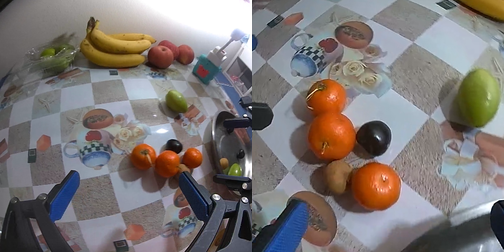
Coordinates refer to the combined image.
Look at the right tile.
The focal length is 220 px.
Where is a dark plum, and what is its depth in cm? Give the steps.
Location: (373, 138)
Opposite edges: (363, 124), (387, 148)
Span in the image = sqrt((387 - 363)**2 + (148 - 124)**2) = 34 px
Physical span ~ 2.7 cm
Distance = focal length * physical span / span in the image = 220 * 2.7 / 34 = 17.5 cm
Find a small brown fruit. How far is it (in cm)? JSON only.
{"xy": [337, 175], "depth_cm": 16.2}
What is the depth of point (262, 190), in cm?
17.7
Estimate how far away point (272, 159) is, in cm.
18.8
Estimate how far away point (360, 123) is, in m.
0.200
